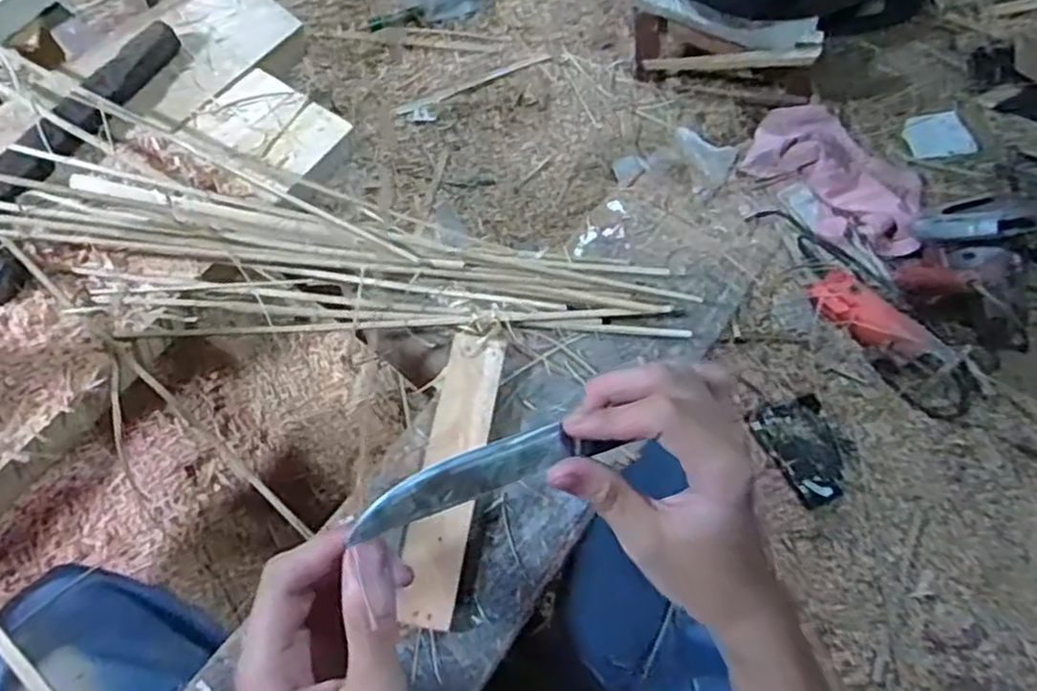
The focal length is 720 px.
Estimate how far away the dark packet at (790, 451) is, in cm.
103.5
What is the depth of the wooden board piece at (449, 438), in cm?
44.3
